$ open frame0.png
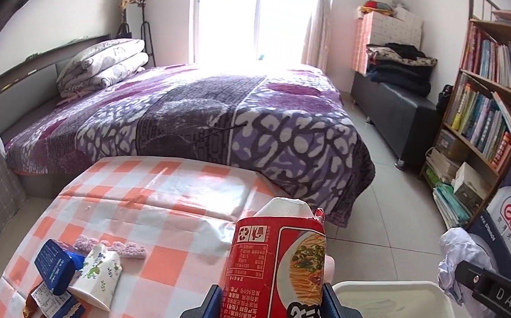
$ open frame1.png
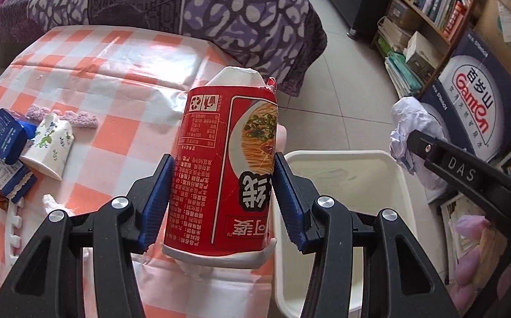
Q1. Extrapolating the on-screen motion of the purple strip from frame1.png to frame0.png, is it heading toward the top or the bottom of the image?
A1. The bottom

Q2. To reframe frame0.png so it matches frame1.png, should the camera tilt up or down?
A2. Down

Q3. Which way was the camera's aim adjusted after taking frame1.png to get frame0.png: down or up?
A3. Up

